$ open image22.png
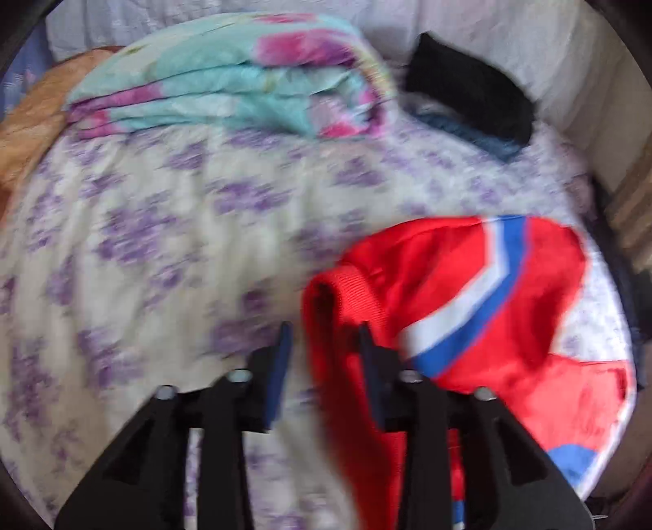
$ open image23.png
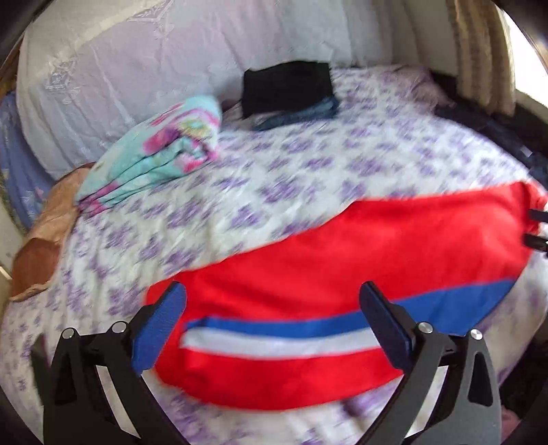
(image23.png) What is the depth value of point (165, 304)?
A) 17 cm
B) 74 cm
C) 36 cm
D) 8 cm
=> D
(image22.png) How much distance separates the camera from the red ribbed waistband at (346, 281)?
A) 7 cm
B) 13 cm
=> B
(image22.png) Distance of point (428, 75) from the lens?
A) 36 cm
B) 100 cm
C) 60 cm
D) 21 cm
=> A
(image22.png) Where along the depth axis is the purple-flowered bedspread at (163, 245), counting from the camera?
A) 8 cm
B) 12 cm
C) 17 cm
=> C
